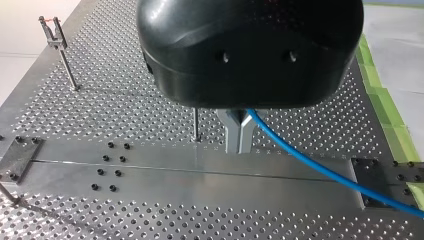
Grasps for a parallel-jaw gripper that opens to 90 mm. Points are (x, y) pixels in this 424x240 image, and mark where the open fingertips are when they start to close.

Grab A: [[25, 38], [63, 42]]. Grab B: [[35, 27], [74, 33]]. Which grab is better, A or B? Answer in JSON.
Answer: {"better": "B", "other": "misses"}

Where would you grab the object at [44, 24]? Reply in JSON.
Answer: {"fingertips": [[35, 28], [72, 33]]}

